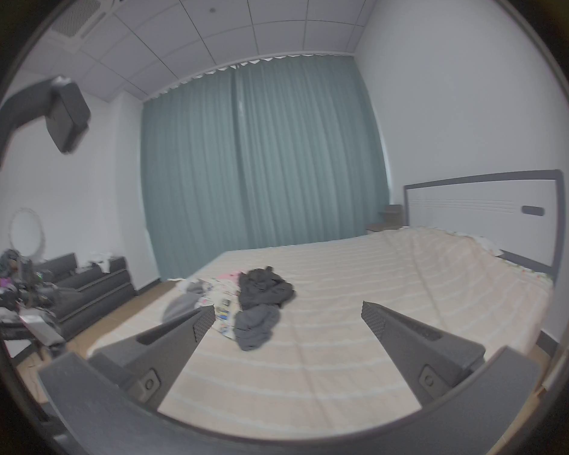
Of the spot at pixel (320, 158) and the spot at pixel (381, 360), which has the smaller depth?
The spot at pixel (381, 360).
What depth would a depth sensor at the camera report for the spot at pixel (362, 211)? Round it.
1.7m.
Range to the spot at pixel (348, 164)? Round it.
1.7m.
Compute the depth of the spot at pixel (365, 99) in camera coordinates. Round it.
1.5m.
I'd like the distance from the camera to the spot at pixel (237, 138). Round it.
1.7m.
depth of the spot at pixel (275, 191)
Round it.
1.7m.
